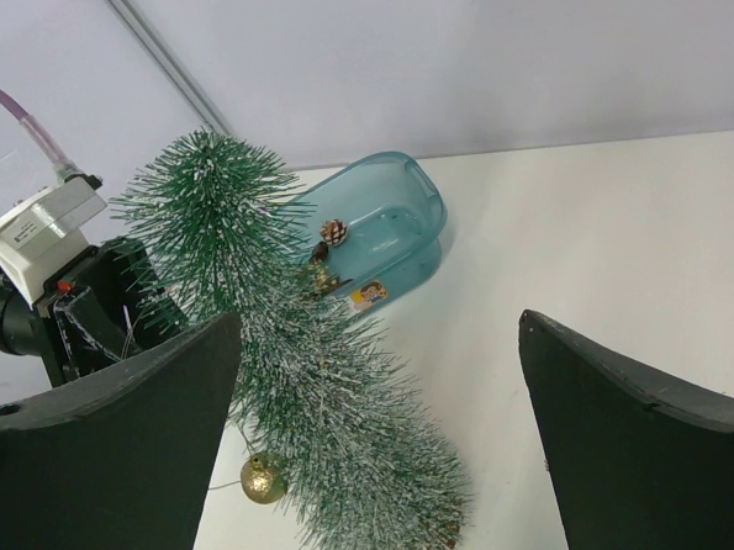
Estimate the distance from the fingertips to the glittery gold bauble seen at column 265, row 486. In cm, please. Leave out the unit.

26.7

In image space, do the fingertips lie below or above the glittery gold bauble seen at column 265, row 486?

above

